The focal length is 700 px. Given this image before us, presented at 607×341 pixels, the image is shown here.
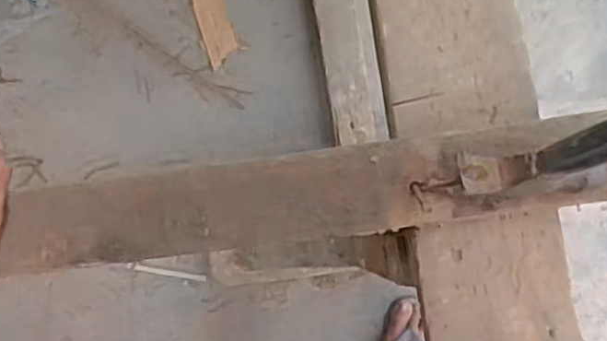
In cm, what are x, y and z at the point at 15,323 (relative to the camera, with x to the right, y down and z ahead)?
(-50.1, 26.5, 120.2)

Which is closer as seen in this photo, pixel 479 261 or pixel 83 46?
pixel 479 261

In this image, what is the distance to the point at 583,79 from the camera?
1.282 meters

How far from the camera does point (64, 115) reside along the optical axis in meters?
1.284

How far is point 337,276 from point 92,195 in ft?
2.697

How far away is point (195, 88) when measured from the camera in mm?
1274

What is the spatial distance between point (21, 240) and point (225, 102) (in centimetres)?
82.1

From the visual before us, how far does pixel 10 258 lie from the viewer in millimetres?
464

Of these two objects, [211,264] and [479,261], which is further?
[211,264]

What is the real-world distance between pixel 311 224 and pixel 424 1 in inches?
7.45

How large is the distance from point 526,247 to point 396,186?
0.361ft

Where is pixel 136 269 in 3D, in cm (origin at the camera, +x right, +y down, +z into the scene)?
(-29.3, 17.4, 122.3)

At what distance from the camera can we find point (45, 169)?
49.71 inches

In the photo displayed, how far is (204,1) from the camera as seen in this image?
1286 millimetres

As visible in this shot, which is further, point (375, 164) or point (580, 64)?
point (580, 64)

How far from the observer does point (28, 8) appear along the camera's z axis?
1287 millimetres

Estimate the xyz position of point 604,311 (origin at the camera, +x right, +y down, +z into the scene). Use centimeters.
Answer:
(52.5, 24.6, 125.9)

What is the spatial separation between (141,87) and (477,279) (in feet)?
3.008

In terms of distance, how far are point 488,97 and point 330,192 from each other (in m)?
0.142

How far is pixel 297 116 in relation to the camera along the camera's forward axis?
49.23 inches

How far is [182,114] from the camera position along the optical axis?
127.0 cm
